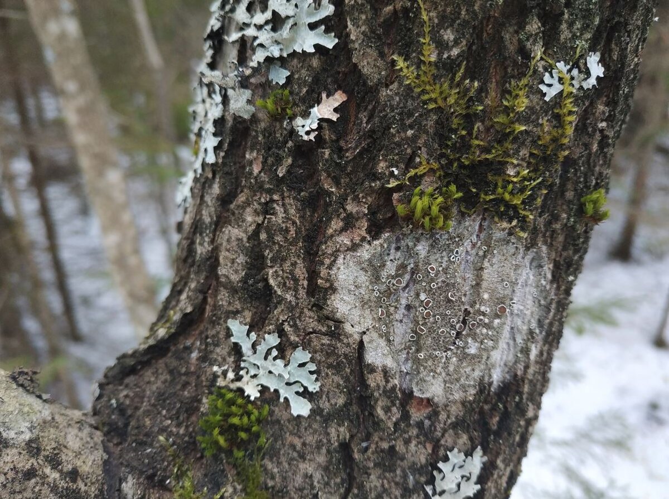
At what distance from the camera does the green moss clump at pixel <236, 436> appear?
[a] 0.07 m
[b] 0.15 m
a
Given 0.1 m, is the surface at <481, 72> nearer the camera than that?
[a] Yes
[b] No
a
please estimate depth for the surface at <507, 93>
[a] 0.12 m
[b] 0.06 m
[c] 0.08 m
b
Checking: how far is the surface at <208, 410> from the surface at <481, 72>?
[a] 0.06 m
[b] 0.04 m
a
